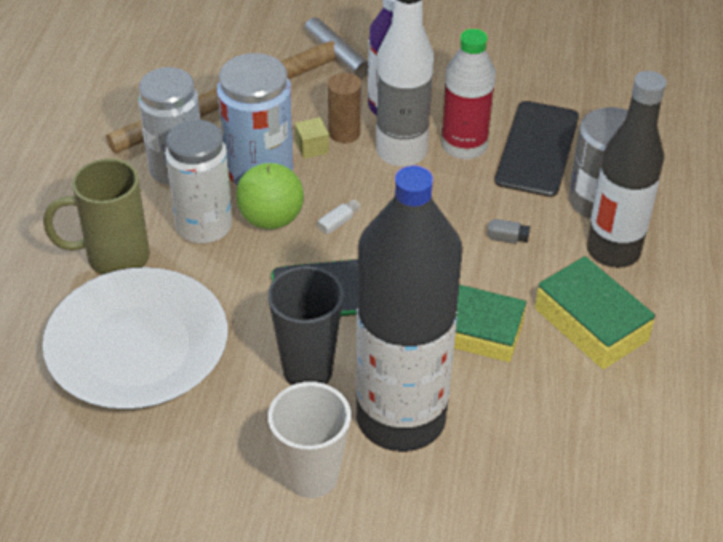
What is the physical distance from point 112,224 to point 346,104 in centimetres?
32.0

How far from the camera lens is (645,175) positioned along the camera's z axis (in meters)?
1.292

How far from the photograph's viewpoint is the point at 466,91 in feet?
4.706

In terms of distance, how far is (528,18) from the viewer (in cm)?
169.4

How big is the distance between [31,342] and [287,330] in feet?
0.946

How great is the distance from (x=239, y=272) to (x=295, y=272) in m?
0.166

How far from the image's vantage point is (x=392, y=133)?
4.803 feet

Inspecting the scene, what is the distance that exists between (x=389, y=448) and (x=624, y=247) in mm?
346

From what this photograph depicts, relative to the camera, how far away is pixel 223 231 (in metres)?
1.402

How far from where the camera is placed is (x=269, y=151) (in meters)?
1.421

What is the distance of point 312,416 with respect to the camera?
3.893 ft

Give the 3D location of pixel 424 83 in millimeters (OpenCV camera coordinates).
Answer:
(69, -205, 1419)

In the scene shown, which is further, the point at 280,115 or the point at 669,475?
the point at 280,115

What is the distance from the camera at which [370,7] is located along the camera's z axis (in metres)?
1.708

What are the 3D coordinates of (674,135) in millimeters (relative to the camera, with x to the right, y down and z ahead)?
(371, -161, 1539)
